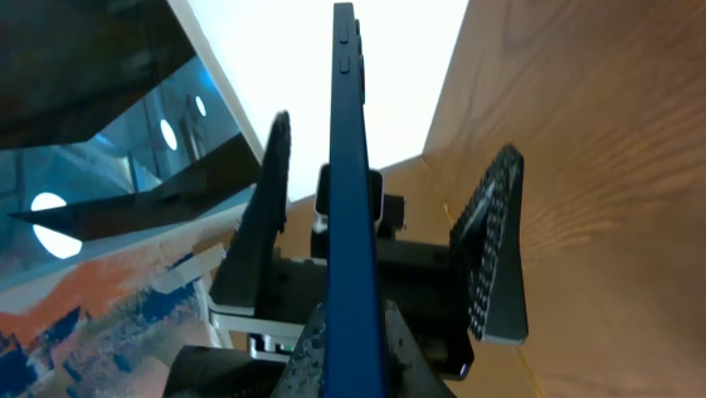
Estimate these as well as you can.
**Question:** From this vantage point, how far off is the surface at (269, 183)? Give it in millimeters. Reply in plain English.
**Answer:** It's 159 mm away.

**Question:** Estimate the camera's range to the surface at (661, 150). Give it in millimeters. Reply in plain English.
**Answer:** Depth: 366 mm.

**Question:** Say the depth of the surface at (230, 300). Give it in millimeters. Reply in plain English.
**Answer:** Roughly 164 mm.

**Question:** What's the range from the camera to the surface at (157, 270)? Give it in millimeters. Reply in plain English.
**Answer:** The depth is 907 mm.

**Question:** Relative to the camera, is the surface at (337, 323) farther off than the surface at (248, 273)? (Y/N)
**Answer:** N.

